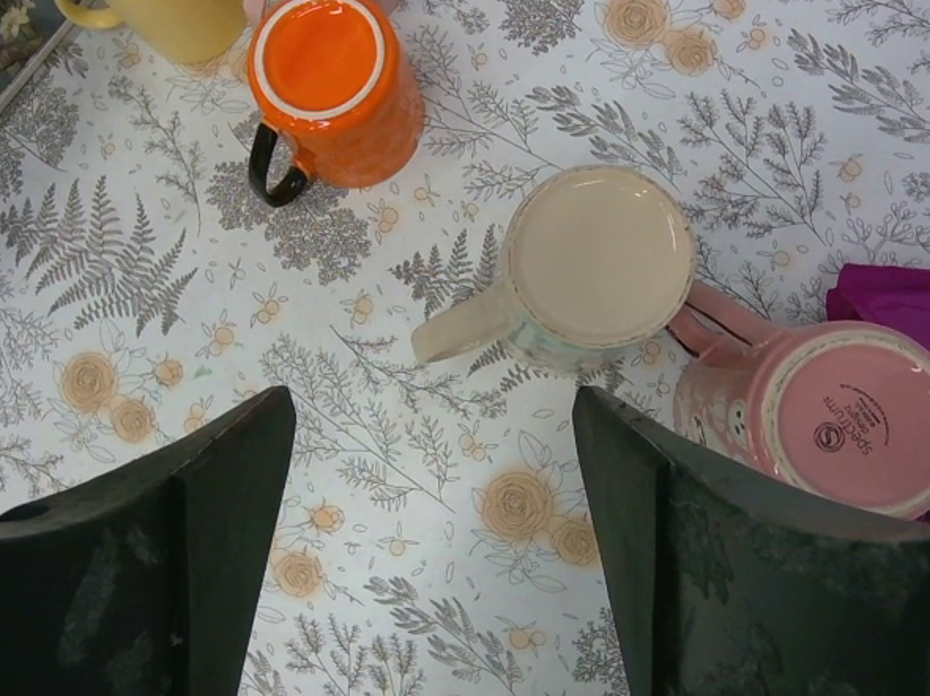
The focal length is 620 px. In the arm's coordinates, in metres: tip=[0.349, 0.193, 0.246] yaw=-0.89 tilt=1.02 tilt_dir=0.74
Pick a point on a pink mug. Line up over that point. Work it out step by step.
Pink mug: pixel (848, 419)
Spot straight below the gripper: (475, 413)
Offset right in the picture ≈ 0.158 m
Offset up in the picture ≈ -0.006 m
Picture right, in the arm's axes = (cos(yaw), sin(yaw)) = (cos(-0.89), sin(-0.89)) = (0.629, -0.777)
Picture up, in the arm's axes = (-sin(yaw), cos(yaw)) = (0.777, 0.629)
Move = offset right · picture right + offset up · picture up = 0.158 · (0.629, -0.777) + (-0.006) · (0.777, 0.629) = (0.095, -0.127) m
Goal = tip + move = (0.349, 0.193) + (0.095, -0.127) = (0.444, 0.066) m
Distance to move = √(0.095² + (-0.127)²) = 0.159 m
Lined up to begin with (within 0.02 m)? 0.159 ≥ 0.02, so no
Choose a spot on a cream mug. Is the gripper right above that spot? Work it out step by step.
Cream mug: pixel (591, 263)
Spot straight below the gripper: (475, 413)
Offset right in the picture ≈ 0.053 m
Offset up in the picture ≈ 0.056 m
Picture right, in the arm's axes = (cos(yaw), sin(yaw)) = (cos(-0.89), sin(-0.89)) = (0.629, -0.777)
Picture up, in the arm's axes = (-sin(yaw), cos(yaw)) = (0.777, 0.629)
Move = offset right · picture right + offset up · picture up = 0.053 · (0.629, -0.777) + 0.056 · (0.777, 0.629) = (0.077, -0.006) m
Goal = tip + move = (0.349, 0.193) + (0.077, -0.006) = (0.426, 0.187) m
Distance to move = √(0.077² + (-0.006)²) = 0.077 m
Lined up (within 0.02 m)? 0.077 ≥ 0.02, so no
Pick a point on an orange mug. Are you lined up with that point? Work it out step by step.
Orange mug: pixel (317, 84)
Spot straight below the gripper: (475, 413)
Offset right in the picture ≈ -0.074 m
Offset up in the picture ≈ 0.168 m
Picture right, in the arm's axes = (cos(yaw), sin(yaw)) = (cos(-0.89), sin(-0.89)) = (0.629, -0.777)
Picture up, in the arm's axes = (-sin(yaw), cos(yaw)) = (0.777, 0.629)
Move = offset right · picture right + offset up · picture up = -0.074 · (0.629, -0.777) + 0.168 · (0.777, 0.629) = (0.084, 0.163) m
Goal = tip + move = (0.349, 0.193) + (0.084, 0.163) = (0.433, 0.356) m
Distance to move = √(0.084² + 0.163²) = 0.183 m
Lined up (within 0.02 m)? 0.183 ≥ 0.02, so no
